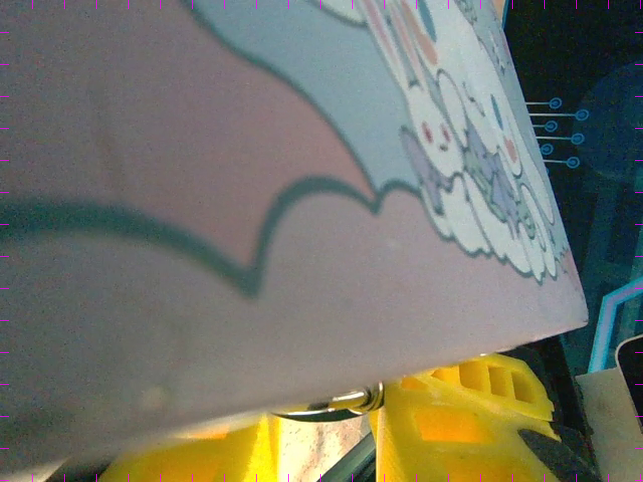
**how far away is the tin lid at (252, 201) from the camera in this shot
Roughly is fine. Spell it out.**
Two inches.

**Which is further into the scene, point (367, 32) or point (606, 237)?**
Point (606, 237).

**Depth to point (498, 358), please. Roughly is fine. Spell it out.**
Five inches.

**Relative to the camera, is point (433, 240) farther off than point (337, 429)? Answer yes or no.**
No.

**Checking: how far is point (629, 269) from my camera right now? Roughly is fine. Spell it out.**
Twenty-two inches.

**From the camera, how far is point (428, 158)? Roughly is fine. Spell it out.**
Three inches.

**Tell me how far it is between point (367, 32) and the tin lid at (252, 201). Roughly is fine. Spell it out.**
Two inches.

